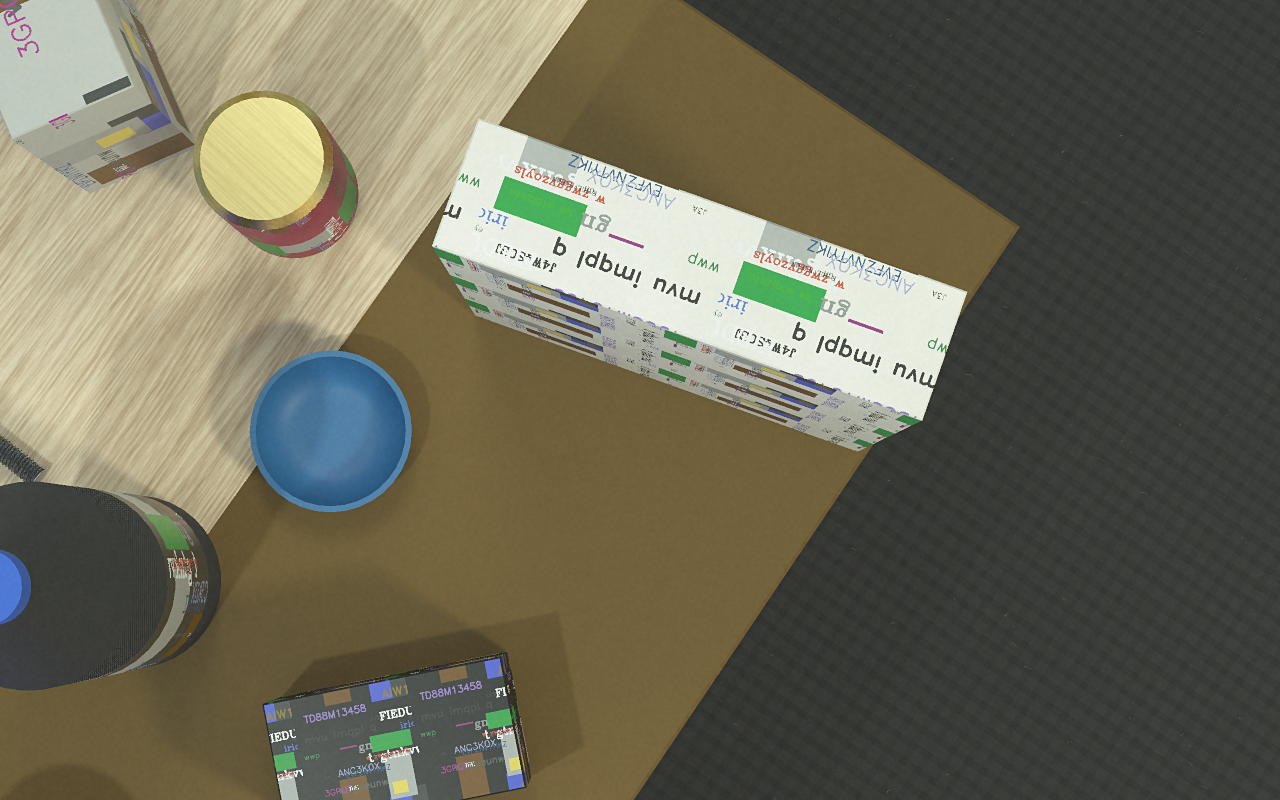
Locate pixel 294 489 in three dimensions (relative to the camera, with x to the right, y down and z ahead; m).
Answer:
(-0.175, 0.045, 1.308)

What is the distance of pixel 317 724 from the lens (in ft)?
4.088

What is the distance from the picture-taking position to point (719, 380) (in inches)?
46.91

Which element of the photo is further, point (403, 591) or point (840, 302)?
point (403, 591)

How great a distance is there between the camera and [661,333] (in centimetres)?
106.2

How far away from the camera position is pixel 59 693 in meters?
1.318

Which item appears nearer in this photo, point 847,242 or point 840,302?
point 840,302

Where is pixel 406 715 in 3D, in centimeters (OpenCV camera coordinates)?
(-11.3, 15.2, 124.7)

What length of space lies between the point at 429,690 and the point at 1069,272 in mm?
890

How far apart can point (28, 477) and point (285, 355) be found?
0.143 meters

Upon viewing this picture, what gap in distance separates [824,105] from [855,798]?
0.775 meters

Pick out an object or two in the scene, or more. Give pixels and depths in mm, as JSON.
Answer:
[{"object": "bowl", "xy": [330, 431], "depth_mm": 1321}]

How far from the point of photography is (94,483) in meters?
1.323

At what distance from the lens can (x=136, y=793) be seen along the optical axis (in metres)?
1.315

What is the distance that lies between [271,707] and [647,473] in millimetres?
227

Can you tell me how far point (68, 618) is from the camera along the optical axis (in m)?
1.055

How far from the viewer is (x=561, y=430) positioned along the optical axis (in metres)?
1.327

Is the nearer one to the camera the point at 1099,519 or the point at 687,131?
the point at 687,131
